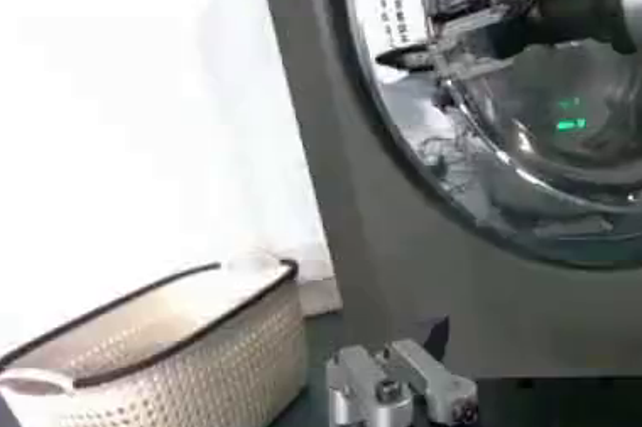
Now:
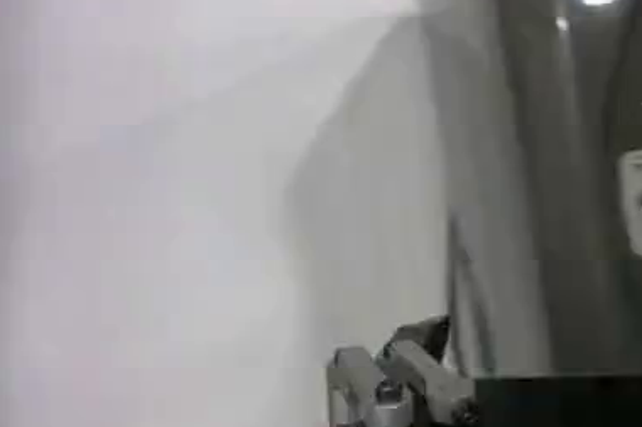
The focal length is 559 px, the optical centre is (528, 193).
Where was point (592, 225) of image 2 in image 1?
[318, 48]
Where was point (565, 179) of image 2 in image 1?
[291, 6]
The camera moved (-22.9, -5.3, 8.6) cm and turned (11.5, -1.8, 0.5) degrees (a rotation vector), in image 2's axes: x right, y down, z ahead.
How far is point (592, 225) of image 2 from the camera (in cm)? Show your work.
Match in image 1: (318, 48)
Lens distortion: small
Corrected for the turn = (318, 48) rotated by (-11.5, 1.8, -0.5) degrees = (343, 166)
Shift in x = 343 − 592 = -249 px
Pixels from centre = 343 − 528 = -185 px
Depth = (focal length × move right − pixels from centre × move ahead) / shift = (559 × (-22.9) − (-185) × 8.6) / (-249) = (-12801.1 − (-1591)) / (-249) = -11210.1 / (-249) = 45.0 cm
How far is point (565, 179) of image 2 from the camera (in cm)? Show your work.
Match in image 1: (291, 6)
Lens distortion: small
Corrected for the turn = (291, 6) rotated by (-11.5, 1.8, -0.5) degrees = (320, 128)
Shift in x = 320 − 565 = -245 px
Pixels from centre = 320 − 528 = -208 px
Depth = (focal length × move right − pixels from centre × move ahead) / shift = (559 × (-22.9) − (-208) × 8.6) / (-245) = (-12801.1 − (-1788.8)) / (-245) = -11012.3 / (-245) = 44.9 cm
